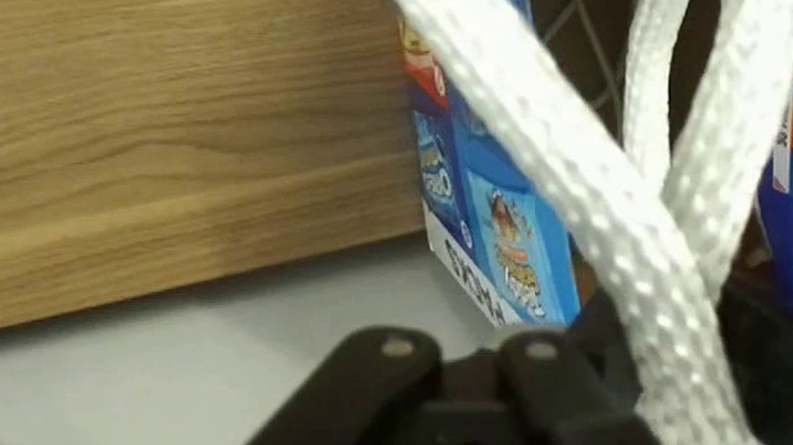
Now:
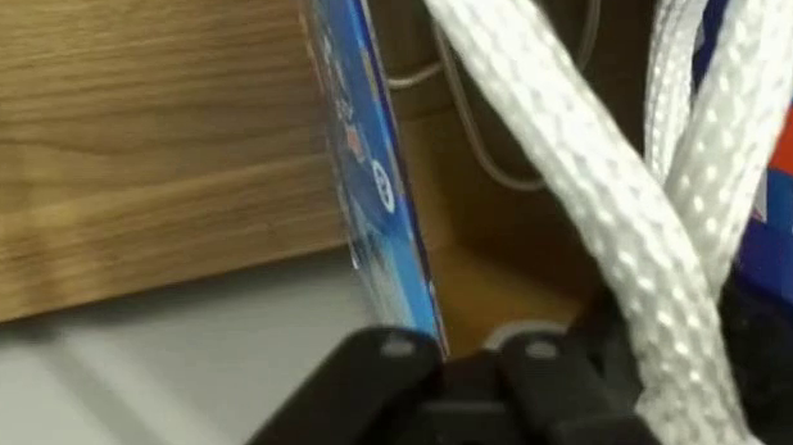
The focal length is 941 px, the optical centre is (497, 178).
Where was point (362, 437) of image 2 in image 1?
on the gripper
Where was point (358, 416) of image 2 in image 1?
on the gripper
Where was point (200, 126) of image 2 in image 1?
[310, 128]
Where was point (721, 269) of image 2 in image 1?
on the gripper
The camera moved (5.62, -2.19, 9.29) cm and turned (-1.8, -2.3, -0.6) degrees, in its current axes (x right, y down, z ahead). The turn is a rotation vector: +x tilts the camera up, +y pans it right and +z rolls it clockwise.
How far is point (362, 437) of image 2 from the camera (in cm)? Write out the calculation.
Same point in image 1: it moves with the camera, so can't triangulate
Depth ≈ 10.5 cm
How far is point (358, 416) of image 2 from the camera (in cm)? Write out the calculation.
Same point in image 1: it moves with the camera, so can't triangulate
Depth ≈ 10.8 cm
